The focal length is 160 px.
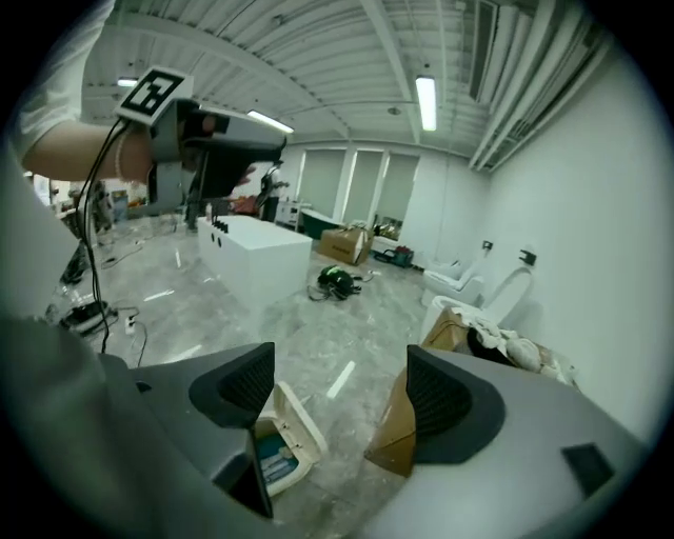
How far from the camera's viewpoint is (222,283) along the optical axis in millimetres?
1424

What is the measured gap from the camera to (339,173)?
3.776 meters

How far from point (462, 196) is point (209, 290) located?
420.9 cm

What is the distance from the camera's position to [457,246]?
274.6 cm

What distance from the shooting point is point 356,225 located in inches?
102.64

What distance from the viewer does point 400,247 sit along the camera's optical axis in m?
3.232

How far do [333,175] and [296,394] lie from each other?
4.466m

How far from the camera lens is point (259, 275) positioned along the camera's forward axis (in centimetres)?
114.6

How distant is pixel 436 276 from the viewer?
1.868 m

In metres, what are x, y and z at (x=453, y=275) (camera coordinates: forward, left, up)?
(2.278, -1.897, -0.112)

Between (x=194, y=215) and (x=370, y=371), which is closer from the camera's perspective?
(x=370, y=371)

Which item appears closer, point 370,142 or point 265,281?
point 265,281

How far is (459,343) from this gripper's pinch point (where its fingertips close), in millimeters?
554

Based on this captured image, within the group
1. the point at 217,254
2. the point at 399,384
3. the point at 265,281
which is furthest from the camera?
the point at 217,254

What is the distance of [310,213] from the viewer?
3.929 metres

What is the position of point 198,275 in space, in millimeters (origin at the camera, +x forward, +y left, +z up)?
(1429, 1529, -76)

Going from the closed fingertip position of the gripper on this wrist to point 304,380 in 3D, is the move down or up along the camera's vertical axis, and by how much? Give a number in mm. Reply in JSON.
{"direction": "down", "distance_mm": 594}

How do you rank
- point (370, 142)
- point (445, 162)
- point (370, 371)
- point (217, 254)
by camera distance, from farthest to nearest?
1. point (370, 142)
2. point (445, 162)
3. point (217, 254)
4. point (370, 371)

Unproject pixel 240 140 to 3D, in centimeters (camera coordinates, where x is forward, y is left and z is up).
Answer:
(11.5, 9.3, 12.3)

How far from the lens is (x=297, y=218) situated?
420.6cm

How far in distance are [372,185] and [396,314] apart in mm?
3160

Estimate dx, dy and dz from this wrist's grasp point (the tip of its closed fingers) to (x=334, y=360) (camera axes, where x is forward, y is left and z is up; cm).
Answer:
(87.0, 1.4, -56.2)

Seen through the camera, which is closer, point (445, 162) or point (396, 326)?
point (396, 326)

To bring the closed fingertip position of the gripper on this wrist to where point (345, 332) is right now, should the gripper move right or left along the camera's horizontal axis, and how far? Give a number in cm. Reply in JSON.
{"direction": "right", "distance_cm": 7.6}

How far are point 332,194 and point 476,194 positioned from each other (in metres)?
3.338

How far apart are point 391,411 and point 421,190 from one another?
364.4cm

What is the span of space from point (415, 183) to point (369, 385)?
3621mm
